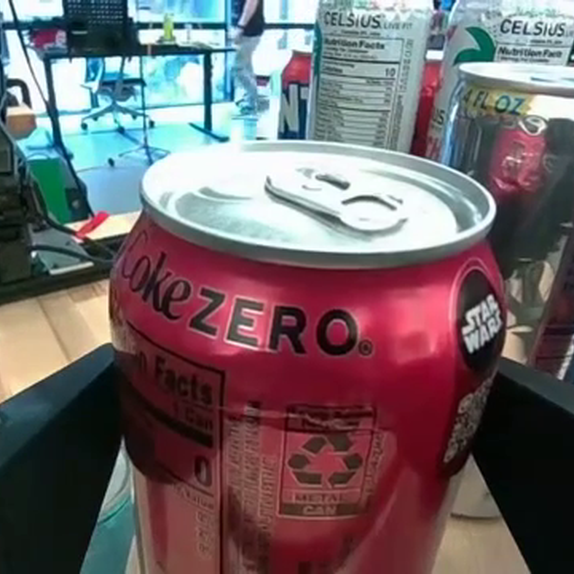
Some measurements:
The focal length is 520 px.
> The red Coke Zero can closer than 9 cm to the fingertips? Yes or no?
yes
